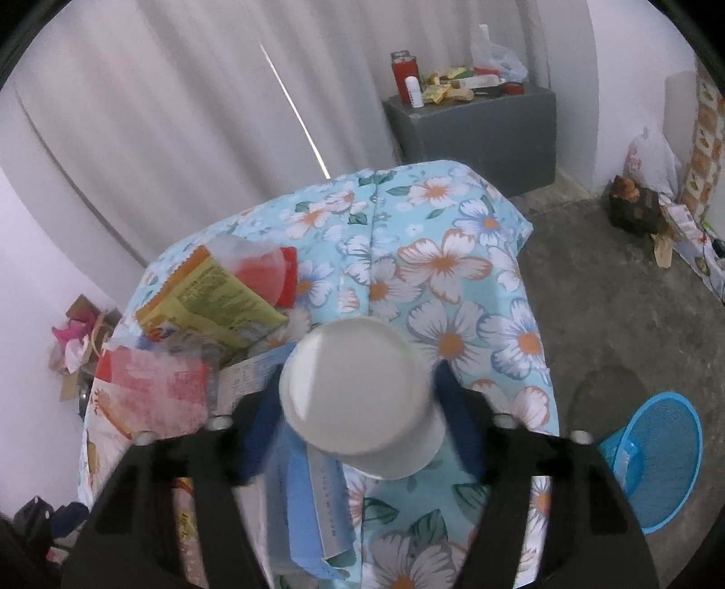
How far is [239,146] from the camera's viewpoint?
0.88 metres

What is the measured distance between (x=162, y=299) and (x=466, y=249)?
0.23m

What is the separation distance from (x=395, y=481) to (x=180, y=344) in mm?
164

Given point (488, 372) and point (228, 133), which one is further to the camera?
point (228, 133)

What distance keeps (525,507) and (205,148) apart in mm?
1176

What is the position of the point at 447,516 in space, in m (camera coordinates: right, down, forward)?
(0.048, 0.119, 0.113)

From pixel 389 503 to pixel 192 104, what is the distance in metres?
1.16

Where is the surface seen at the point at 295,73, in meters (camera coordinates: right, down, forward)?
(-0.202, -0.718, 0.650)

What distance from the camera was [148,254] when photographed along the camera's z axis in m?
1.10

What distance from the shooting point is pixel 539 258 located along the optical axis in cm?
71.4

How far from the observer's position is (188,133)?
758mm

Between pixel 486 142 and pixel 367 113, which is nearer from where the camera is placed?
pixel 486 142

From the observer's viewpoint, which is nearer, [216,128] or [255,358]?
[255,358]

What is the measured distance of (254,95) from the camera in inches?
27.12

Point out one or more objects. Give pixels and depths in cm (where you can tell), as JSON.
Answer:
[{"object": "yellow snack wrapper", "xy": [213, 295], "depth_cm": 16.0}, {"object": "grey cabinet", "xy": [480, 136], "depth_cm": 67.5}, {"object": "blue mesh basket", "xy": [652, 458]}, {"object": "white paper cup", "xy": [358, 399], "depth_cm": 8.7}, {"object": "blue paper strip", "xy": [308, 490]}]

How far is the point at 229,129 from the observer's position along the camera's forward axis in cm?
80.8

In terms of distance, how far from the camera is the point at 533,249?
0.74 meters

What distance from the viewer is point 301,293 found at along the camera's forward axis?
0.24 metres
